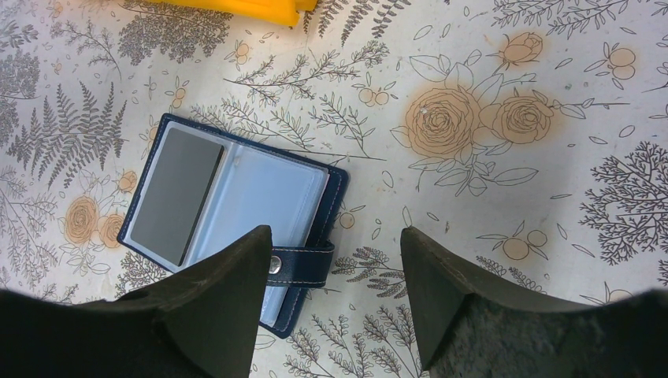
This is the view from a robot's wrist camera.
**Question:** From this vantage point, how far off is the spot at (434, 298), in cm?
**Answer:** The spot at (434, 298) sits about 9.7cm away.

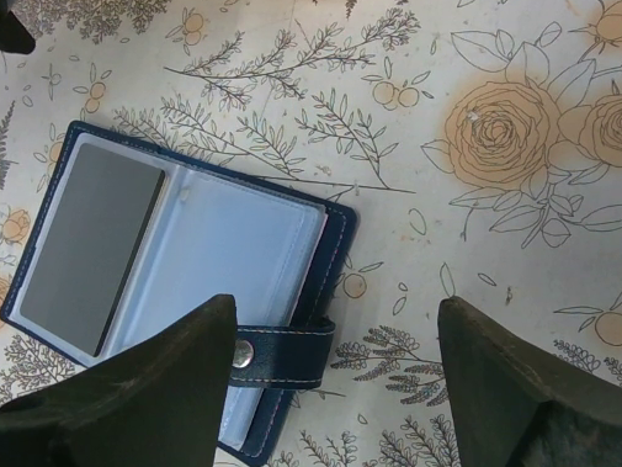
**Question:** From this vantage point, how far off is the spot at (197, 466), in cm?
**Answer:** The spot at (197, 466) sits about 11.0cm away.

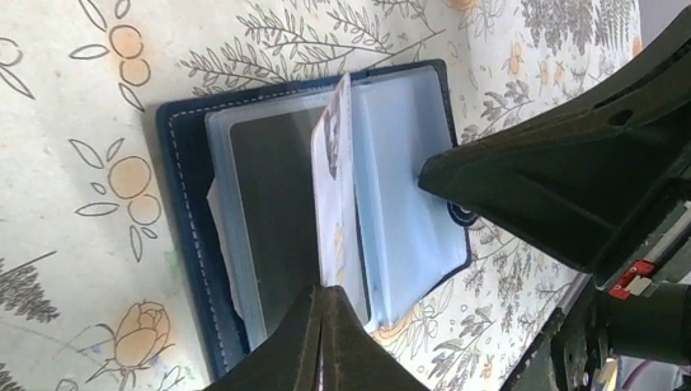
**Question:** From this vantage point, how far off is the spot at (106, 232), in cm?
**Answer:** The spot at (106, 232) sits about 14.3cm away.

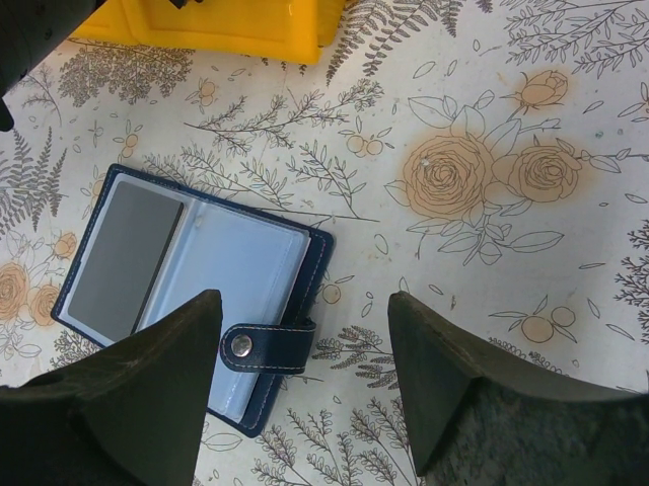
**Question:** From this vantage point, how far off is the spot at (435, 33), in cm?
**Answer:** The spot at (435, 33) sits about 22.4cm away.

